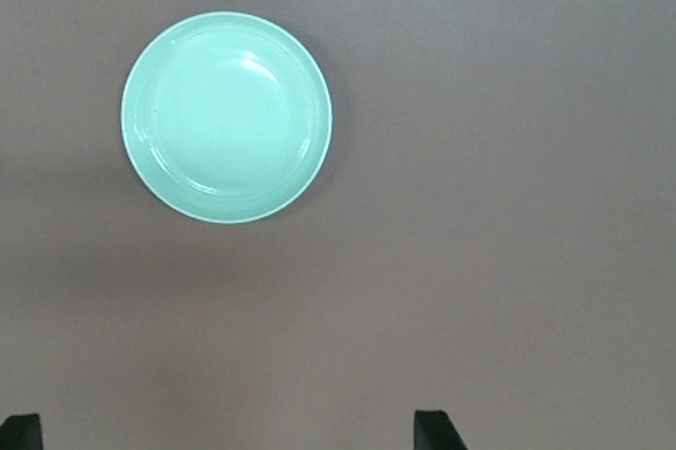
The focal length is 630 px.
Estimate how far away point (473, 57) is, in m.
0.592
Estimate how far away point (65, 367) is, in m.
0.677
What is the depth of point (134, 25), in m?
0.599
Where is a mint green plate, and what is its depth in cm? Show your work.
Position in the image: (225, 98)
Edge pixels: (122, 117), (330, 117)
Size in pixels = 330 - 122 = 208 px
Real size ≈ 19.6 cm
Distance from the camera = focal length · real size / size in pixels = 630 · 19.6 / 208 = 59.4 cm
